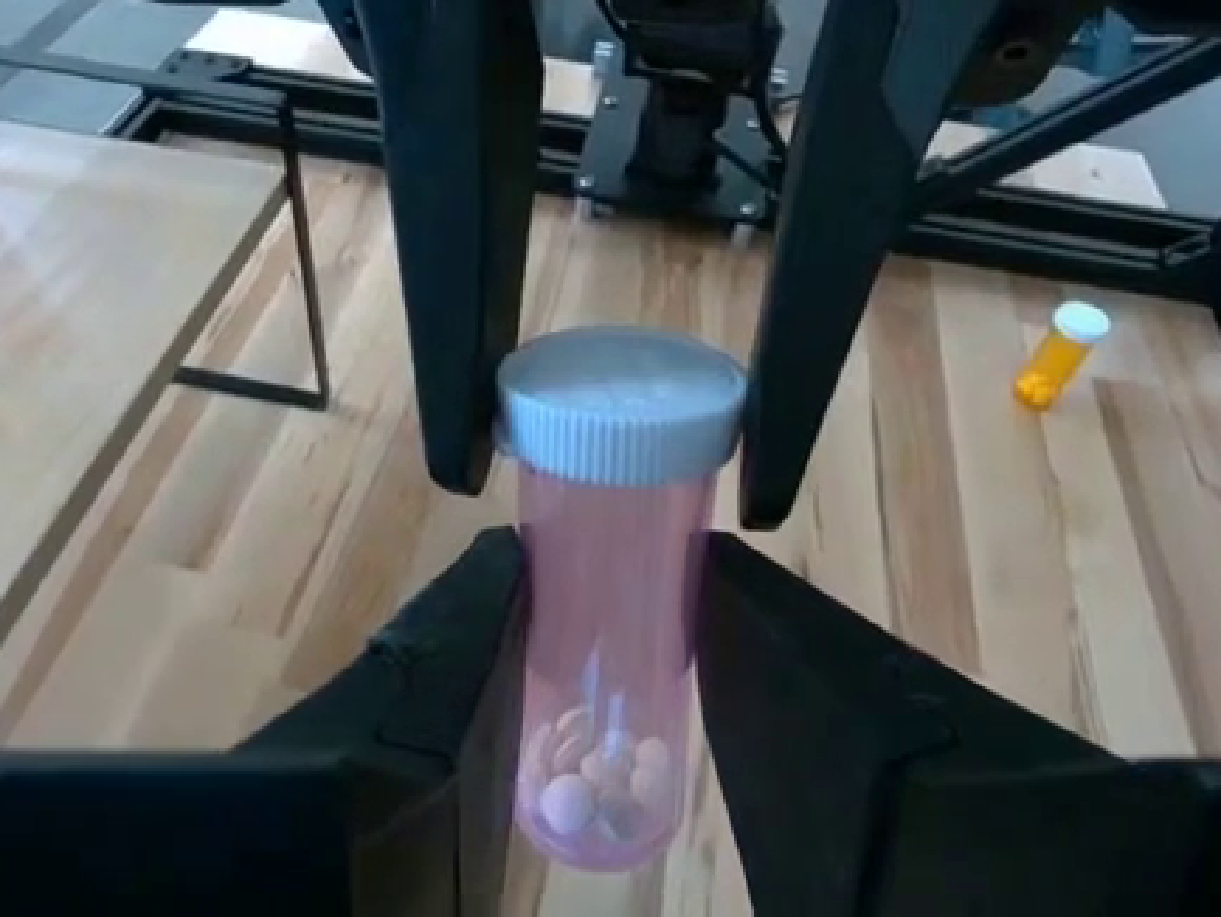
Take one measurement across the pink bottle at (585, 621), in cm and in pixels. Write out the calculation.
Real size: about 6.4 cm
Opposite edges: (551, 855), (629, 329)
Size in the image = sqrt((629 - 551)^2 + (855 - 329)^2) = 532 px
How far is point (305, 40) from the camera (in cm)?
74.0
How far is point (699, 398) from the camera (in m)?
0.095
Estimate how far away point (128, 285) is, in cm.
32.8
